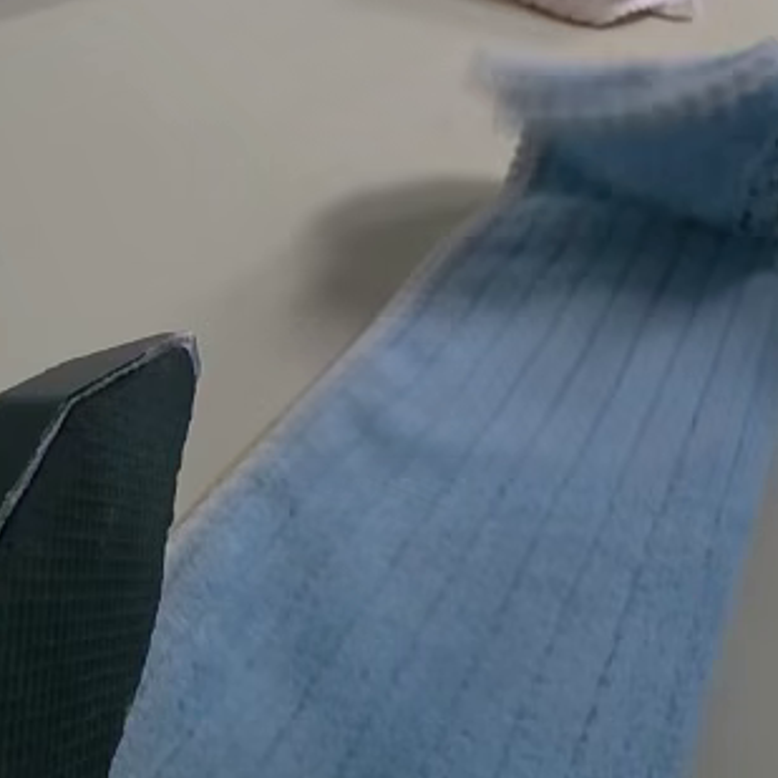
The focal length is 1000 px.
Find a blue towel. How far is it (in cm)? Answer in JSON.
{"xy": [436, 635], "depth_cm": 19.1}
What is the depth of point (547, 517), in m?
0.222
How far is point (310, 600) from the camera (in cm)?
19.3
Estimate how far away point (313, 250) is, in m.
0.332
